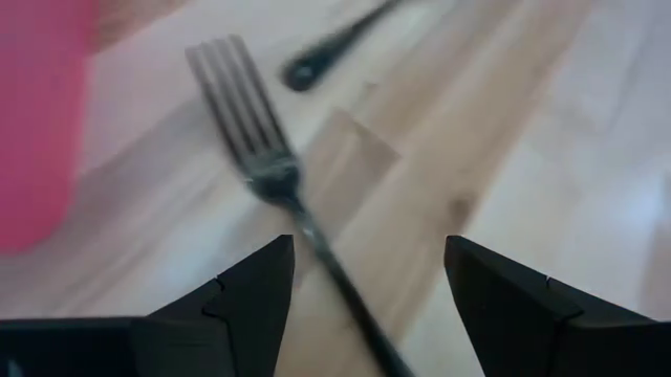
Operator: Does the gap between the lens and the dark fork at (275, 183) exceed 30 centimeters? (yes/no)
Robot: No.
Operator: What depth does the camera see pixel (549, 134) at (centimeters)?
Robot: 19.3
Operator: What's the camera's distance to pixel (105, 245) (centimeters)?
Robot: 11.9
